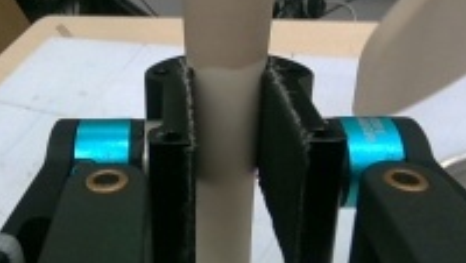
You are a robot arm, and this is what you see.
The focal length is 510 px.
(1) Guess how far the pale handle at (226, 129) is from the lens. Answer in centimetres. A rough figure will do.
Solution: 9 centimetres.
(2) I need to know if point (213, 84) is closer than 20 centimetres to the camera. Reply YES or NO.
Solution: YES.
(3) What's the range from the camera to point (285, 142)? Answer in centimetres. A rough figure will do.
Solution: 8 centimetres.
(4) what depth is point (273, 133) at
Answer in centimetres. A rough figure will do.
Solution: 9 centimetres.
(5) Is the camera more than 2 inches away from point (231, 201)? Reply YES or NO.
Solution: YES.
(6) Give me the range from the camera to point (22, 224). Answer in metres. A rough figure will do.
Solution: 0.07 metres.
